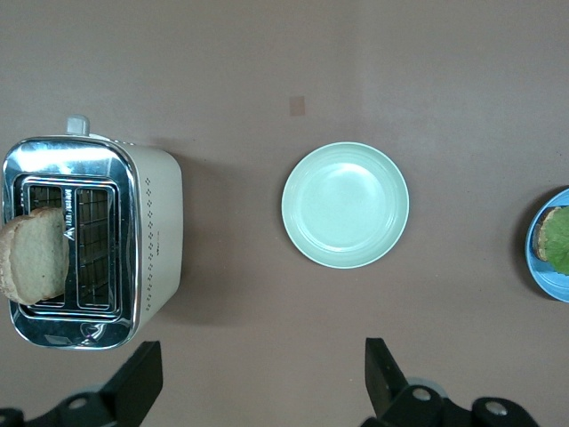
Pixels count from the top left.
In the camera image, which side of the toaster, left or right, is the one farther from the gripper?
=> left
Would the toaster be in the half of this photo touching the neighbouring image if the neighbour went on the right?
=> no
